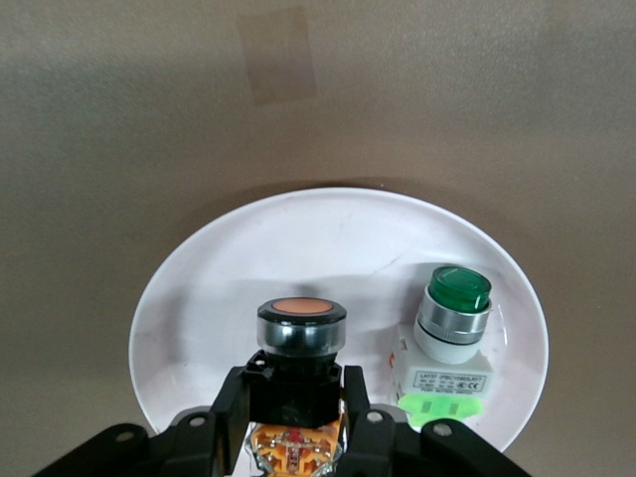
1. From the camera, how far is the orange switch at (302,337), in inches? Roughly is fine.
6
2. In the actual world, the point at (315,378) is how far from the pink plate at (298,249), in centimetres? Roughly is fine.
5
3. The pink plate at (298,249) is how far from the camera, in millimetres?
161
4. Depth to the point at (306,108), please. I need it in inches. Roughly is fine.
6
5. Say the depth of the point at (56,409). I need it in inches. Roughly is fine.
8
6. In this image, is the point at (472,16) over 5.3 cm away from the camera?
Yes
